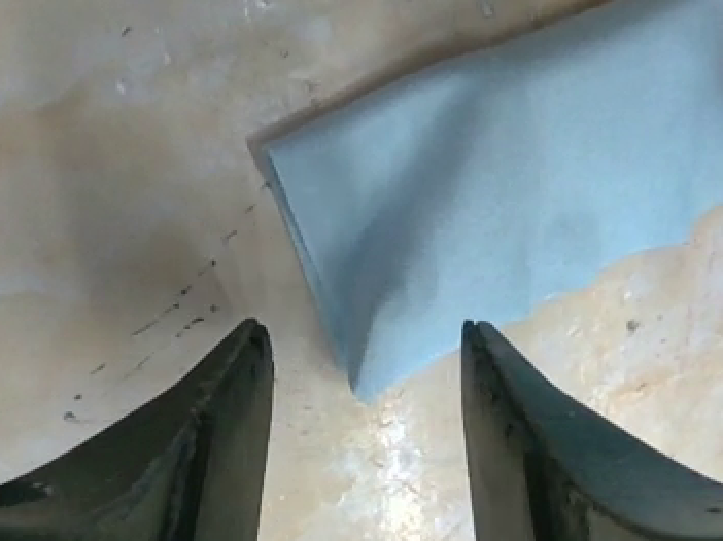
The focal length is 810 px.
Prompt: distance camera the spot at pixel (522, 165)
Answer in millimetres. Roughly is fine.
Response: Around 162 mm.

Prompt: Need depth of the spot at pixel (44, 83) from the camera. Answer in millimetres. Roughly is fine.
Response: Around 123 mm.

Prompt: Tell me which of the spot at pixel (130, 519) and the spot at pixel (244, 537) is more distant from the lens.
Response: The spot at pixel (244, 537).

